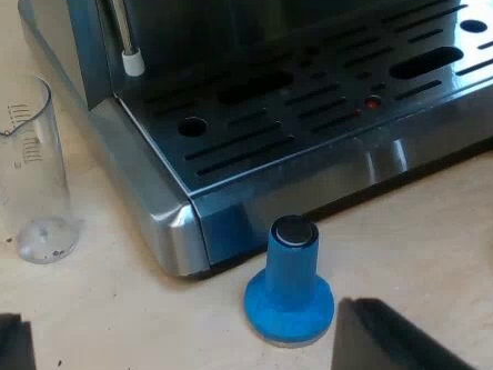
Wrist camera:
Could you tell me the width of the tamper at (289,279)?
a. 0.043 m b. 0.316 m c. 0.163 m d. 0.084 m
a
